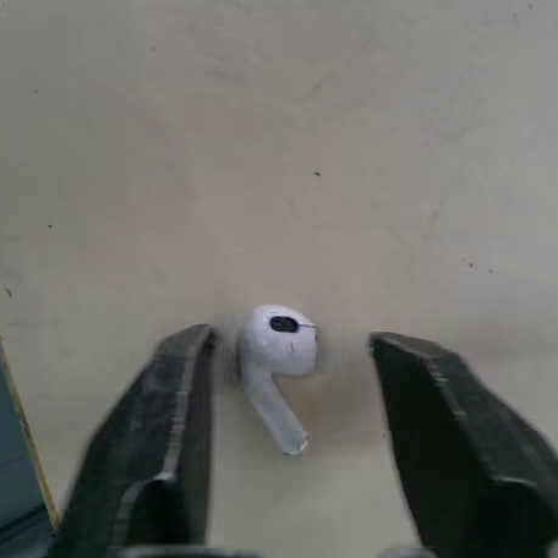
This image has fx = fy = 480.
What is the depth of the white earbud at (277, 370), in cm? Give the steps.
True size ≈ 2.8 cm
Edge pixels: (277, 306), (277, 441)
Size in the image = 441 − 306 = 135 px
Distance = focal length × true size / size in the image = 480 × 2.8 / 135 = 10.0 cm
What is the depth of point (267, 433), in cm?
9.8
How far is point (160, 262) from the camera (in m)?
0.102
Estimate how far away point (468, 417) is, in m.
0.066
